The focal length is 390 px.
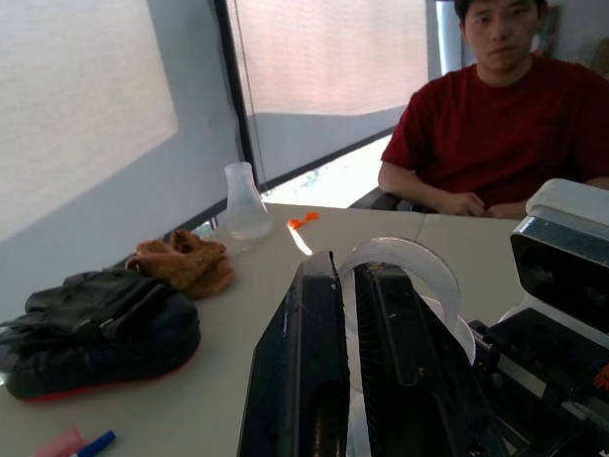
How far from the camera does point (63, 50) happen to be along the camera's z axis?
69.4cm

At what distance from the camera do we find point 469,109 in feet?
3.310

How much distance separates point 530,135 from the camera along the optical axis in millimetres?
937

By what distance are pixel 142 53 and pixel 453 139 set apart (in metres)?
0.772

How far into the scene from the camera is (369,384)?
0.066 metres

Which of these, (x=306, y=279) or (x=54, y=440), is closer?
(x=306, y=279)

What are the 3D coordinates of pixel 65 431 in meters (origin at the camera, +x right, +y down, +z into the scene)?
(-0.225, 0.193, 0.367)

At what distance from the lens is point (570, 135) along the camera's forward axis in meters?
0.926

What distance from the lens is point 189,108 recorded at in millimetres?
950

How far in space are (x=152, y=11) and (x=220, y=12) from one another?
197mm

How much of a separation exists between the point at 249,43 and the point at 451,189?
0.672 m

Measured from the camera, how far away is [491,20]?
918 mm

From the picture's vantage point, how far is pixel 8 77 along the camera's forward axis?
626 millimetres

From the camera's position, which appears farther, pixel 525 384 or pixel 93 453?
pixel 93 453

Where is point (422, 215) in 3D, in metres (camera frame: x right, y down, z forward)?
(0.218, -0.024, 0.734)

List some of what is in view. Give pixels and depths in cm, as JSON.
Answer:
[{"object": "red shirt", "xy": [504, 123], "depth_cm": 96.8}]

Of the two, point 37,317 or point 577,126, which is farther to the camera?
point 577,126

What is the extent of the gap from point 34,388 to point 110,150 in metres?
0.511
